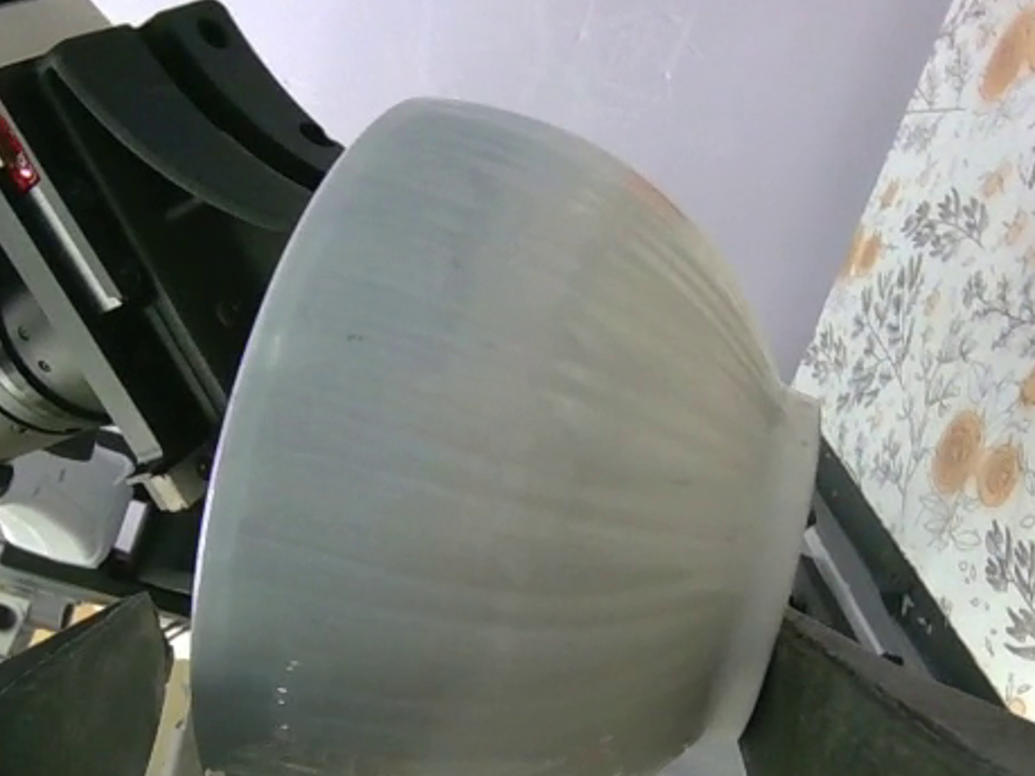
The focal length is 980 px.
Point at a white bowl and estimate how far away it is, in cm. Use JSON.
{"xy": [512, 474], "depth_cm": 10.2}
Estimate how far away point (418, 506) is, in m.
0.10
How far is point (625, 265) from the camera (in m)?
0.11
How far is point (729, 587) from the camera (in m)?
0.11
